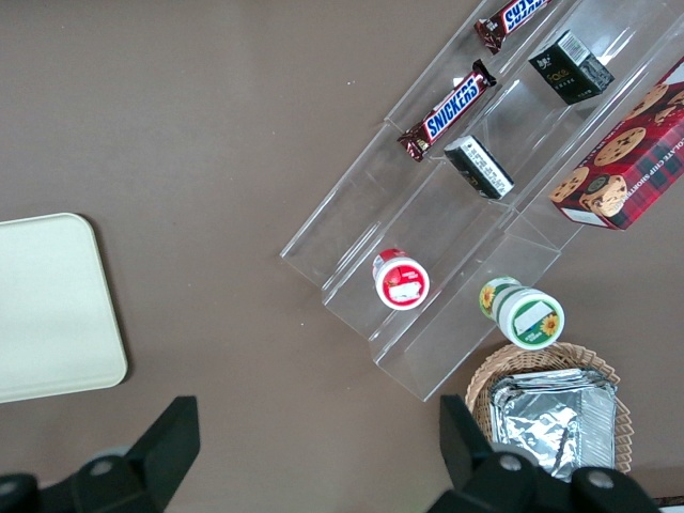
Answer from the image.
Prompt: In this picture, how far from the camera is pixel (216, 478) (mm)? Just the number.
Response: 651

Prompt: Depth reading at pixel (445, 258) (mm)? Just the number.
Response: 600

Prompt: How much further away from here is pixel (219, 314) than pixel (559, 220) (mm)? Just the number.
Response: 106

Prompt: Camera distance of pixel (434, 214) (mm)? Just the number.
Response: 591

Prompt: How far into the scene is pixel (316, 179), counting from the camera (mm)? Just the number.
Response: 580

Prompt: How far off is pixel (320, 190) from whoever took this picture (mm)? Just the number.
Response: 583

